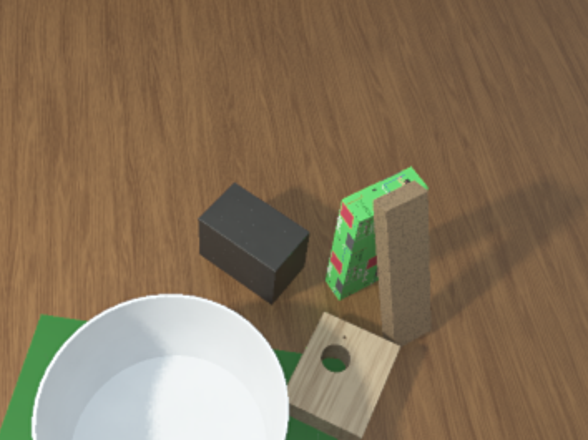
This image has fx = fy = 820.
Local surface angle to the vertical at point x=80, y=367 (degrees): 6
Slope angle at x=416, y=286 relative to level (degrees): 70
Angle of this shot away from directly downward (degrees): 33
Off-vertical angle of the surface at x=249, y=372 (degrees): 11
